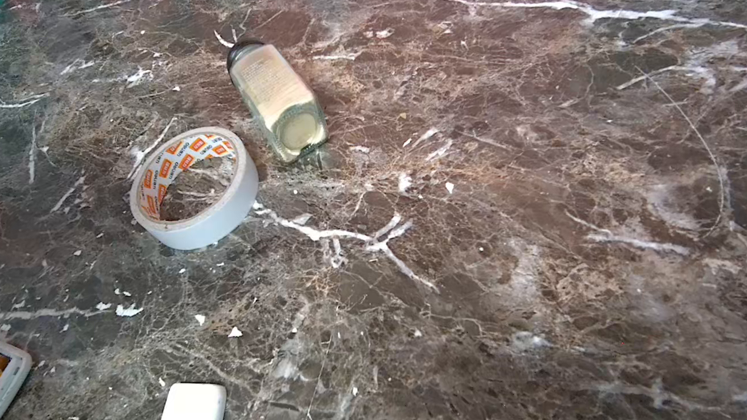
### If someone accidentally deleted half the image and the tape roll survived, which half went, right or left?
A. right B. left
A.

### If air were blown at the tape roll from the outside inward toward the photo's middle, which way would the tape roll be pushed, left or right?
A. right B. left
A.

